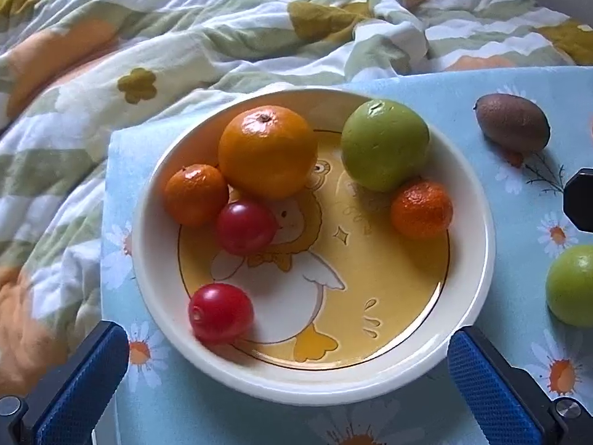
Q1. Which direction, right or left, gets the tomato at (221, 312) over to the bowl at (471, 235)?
A1. right

Q2. Image-space vertical direction needed to move the tomato at (221, 312) onto the bowl at (471, 235): up or down?
A2. up

Q3. So the gripper opens to 2 cm. Is the tomato at (221, 312) too wide for it? Return a boolean.
A3. true

